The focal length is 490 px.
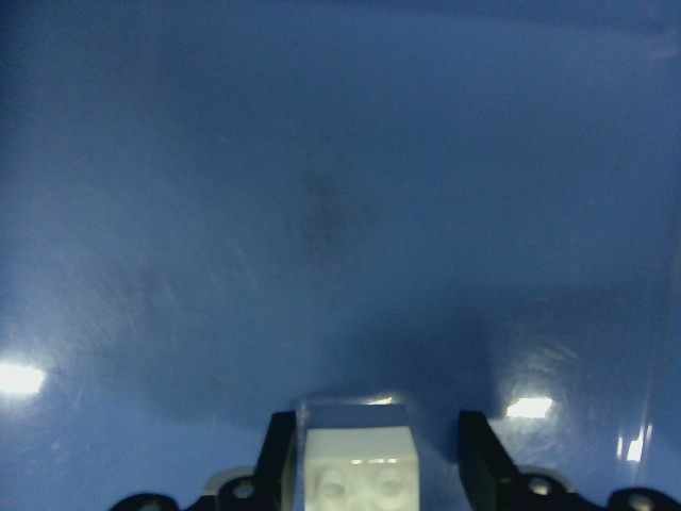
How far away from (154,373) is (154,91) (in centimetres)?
8.8

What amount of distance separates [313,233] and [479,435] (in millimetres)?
77

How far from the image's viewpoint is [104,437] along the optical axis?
0.531 ft

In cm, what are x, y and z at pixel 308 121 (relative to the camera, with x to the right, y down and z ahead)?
(-1.1, -4.1, 14.9)

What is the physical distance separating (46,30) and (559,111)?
0.16 metres

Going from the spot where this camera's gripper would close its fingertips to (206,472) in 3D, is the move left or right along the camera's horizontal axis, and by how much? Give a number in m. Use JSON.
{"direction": "left", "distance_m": 0.057}

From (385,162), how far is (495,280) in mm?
50

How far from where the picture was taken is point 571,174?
14.9 cm

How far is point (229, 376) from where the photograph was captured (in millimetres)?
159

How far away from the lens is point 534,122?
148 millimetres

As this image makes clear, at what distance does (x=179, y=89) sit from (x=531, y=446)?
15.7 cm

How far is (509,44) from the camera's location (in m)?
0.15

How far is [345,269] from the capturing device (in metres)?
0.15

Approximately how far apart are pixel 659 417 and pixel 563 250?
0.201ft

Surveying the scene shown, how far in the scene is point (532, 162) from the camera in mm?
149

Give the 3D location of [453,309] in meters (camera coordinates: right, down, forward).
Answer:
(0.035, 0.016, 0.155)

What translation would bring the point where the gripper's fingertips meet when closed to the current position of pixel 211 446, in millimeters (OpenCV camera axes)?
(-56, 4, 1)

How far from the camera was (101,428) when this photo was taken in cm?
16.2

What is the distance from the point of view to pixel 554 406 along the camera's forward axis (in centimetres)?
15.8

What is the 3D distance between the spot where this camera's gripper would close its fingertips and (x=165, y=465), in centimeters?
7.2

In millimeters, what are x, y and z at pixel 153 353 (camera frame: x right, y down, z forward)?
(-61, 31, 158)
